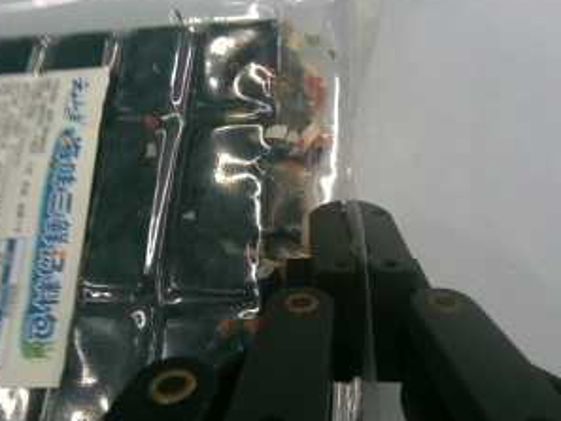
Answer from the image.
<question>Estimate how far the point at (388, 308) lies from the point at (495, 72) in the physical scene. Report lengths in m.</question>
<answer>about 0.093 metres</answer>
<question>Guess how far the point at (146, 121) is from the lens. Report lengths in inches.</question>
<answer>about 4.9 inches</answer>
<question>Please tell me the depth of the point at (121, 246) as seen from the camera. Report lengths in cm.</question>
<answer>about 11.3 centimetres</answer>
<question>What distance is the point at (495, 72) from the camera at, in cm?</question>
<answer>about 12.5 centimetres</answer>
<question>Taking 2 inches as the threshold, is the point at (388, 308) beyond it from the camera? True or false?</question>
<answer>true</answer>
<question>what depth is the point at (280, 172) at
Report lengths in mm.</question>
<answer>about 111 millimetres</answer>
